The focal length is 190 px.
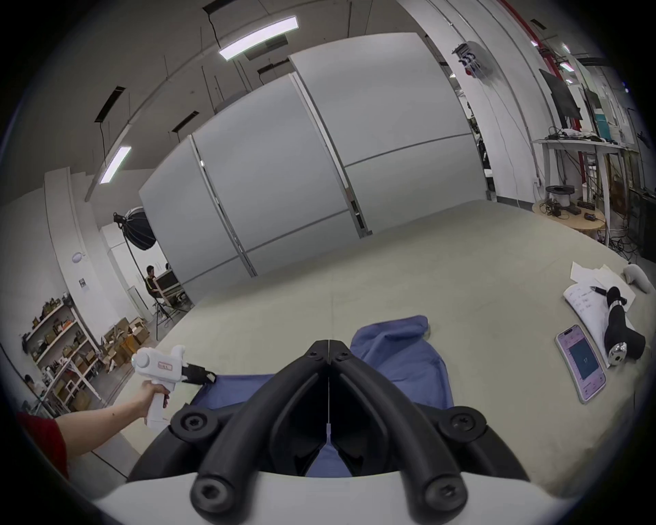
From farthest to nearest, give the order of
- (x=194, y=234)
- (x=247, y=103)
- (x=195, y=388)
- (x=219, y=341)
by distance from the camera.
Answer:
(x=194, y=234) → (x=247, y=103) → (x=219, y=341) → (x=195, y=388)

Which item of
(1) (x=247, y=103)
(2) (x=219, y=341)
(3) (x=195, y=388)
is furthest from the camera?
(1) (x=247, y=103)

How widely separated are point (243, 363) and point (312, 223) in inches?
45.65

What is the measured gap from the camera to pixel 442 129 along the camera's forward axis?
1112 millimetres

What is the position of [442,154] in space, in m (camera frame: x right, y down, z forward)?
(0.895, -0.841, 1.189)

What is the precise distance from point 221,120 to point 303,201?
1008 millimetres

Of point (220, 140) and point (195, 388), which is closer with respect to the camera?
point (195, 388)

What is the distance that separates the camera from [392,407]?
0.06 meters

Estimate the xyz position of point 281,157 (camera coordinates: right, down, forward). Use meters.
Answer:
(-0.347, -0.780, 1.284)

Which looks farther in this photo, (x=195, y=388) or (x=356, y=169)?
(x=356, y=169)

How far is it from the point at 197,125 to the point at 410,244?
857.2 centimetres

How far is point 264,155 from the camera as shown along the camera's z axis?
50.35 inches

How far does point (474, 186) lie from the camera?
1.25m

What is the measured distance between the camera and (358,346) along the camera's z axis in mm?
382

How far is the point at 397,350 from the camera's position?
1.102 ft

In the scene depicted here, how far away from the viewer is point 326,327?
0.50 m

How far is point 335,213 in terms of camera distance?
142.9 centimetres

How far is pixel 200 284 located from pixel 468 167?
8.949ft

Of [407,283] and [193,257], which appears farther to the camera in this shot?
[193,257]

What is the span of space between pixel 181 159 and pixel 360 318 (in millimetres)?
1925

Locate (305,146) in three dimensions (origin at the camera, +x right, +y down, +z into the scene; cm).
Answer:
(-16.4, -84.3, 124.8)

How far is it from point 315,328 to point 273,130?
140.7 cm

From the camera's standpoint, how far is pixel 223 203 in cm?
142.5
